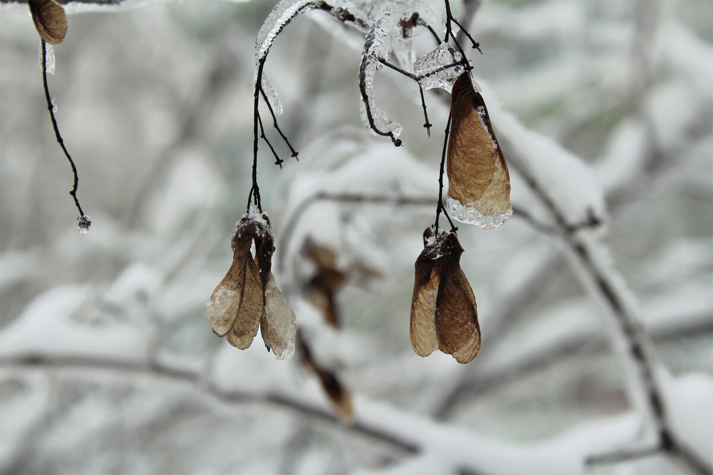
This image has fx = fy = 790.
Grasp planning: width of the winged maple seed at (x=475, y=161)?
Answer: 1.1 cm
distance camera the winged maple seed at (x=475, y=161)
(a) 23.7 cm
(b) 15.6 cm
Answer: b
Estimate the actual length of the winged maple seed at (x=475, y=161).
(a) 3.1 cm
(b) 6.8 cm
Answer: a
